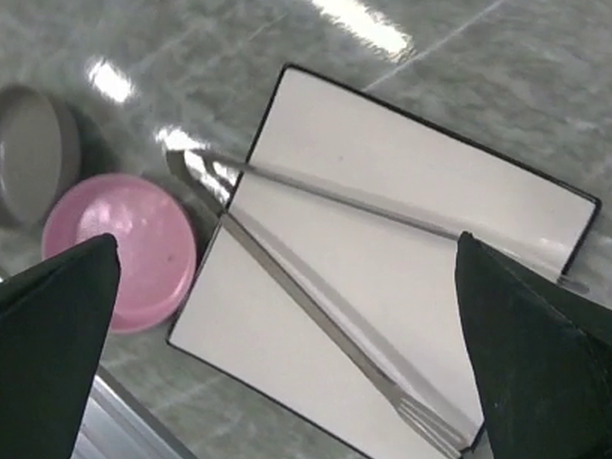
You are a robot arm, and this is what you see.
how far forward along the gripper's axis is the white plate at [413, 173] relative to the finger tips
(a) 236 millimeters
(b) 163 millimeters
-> b
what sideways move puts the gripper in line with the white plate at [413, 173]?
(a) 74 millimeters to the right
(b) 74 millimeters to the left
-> a
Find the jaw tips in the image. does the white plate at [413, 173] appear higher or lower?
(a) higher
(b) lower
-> a
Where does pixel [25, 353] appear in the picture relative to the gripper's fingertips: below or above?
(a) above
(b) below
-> b
